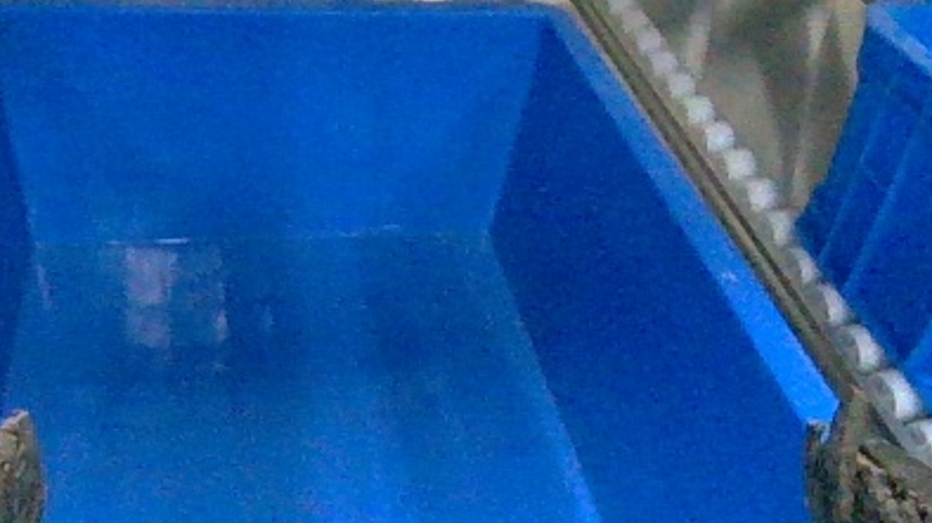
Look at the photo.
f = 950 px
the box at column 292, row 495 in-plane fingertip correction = left by 1.3 inches, then down by 11.4 inches
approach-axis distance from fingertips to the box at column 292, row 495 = 11.2 inches
